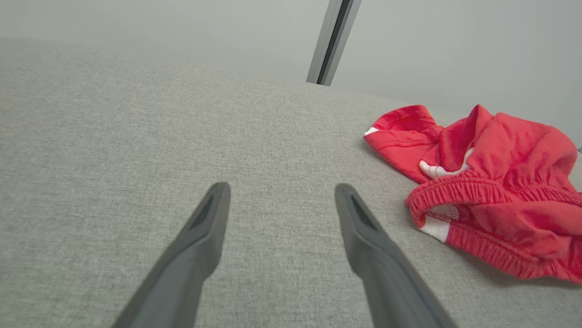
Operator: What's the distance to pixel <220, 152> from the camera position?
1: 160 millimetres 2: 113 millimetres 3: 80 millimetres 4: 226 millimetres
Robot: 4
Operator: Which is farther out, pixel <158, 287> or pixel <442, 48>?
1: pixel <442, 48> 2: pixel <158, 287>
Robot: 1
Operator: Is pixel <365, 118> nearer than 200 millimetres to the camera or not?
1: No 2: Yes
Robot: 1
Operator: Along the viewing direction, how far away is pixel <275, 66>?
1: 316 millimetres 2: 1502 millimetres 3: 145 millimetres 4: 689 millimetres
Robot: 4
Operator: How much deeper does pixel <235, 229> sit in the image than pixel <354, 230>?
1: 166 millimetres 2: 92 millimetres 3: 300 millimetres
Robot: 2
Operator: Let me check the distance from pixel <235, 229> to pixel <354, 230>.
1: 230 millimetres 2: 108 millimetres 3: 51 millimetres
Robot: 2
